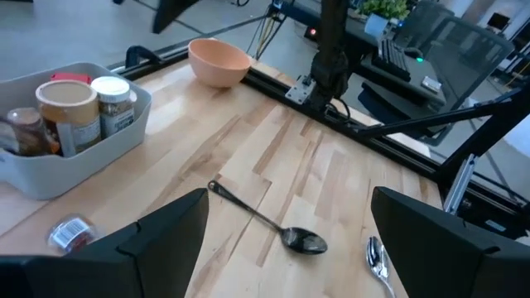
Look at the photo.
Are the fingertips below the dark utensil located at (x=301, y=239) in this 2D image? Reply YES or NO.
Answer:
NO.
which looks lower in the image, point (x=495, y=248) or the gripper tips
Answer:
Point (x=495, y=248) is lower in the image.
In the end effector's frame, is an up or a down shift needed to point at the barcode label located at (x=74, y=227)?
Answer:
Shift down.
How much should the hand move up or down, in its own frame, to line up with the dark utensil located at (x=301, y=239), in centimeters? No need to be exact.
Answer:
You'd move 20 cm down.
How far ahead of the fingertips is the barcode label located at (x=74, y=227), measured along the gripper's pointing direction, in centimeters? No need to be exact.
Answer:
14 cm forward.
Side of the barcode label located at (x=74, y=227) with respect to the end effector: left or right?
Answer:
From what I can see, left.
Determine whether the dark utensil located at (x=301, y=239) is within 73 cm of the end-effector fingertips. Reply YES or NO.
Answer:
YES.
